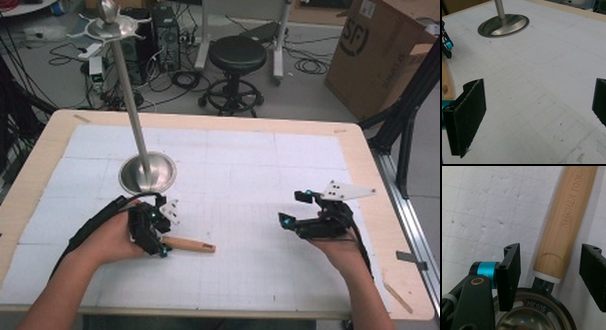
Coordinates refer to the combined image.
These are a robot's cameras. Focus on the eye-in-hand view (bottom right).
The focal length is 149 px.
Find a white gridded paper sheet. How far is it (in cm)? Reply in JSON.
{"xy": [453, 217], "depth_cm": 11.8}
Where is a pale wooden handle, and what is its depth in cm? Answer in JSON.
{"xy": [566, 220], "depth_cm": 9.8}
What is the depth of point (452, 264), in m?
0.117
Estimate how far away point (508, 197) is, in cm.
11.8
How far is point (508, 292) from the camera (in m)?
0.071
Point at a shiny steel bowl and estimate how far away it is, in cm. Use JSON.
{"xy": [532, 320], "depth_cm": 10.6}
